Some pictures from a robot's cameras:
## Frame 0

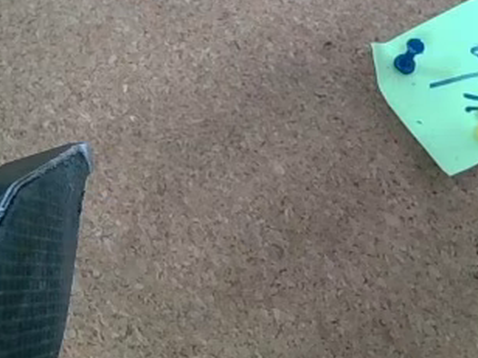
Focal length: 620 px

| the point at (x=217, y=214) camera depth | 19.4 cm |
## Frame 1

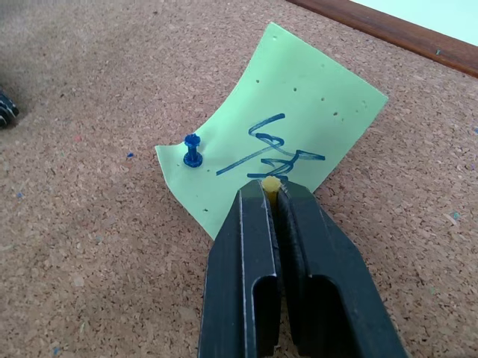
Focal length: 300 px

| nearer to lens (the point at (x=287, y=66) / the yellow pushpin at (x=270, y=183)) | the yellow pushpin at (x=270, y=183) |
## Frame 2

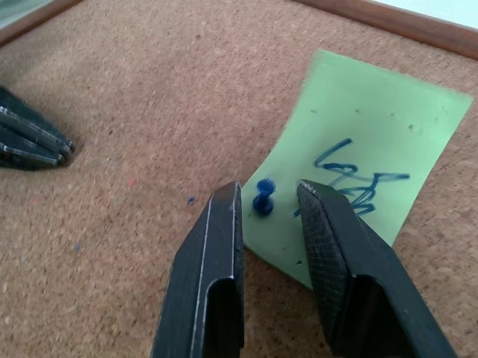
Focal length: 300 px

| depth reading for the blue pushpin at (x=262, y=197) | 10.4 cm |
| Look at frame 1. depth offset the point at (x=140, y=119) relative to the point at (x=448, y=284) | 4.5 cm |
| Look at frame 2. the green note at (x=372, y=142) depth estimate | 10.6 cm |
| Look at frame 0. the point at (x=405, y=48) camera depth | 21.1 cm |
